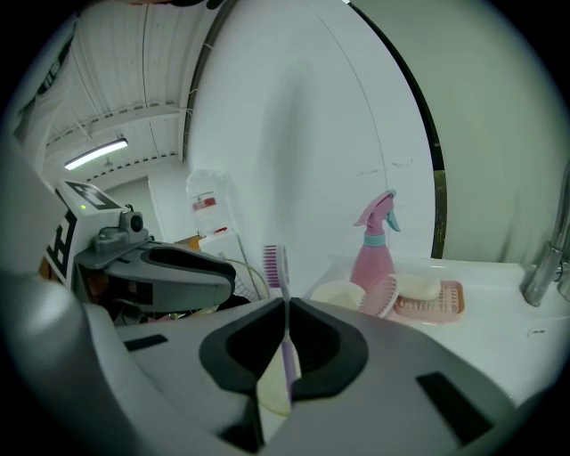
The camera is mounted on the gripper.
Q1. am i right that point (393, 232) is further from camera than point (222, 263)
A1. Yep

Q2. What's the distance from my viewpoint to point (320, 166), in millimeters?
A2. Approx. 338 mm

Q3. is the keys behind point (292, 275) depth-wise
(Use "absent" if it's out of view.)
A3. absent

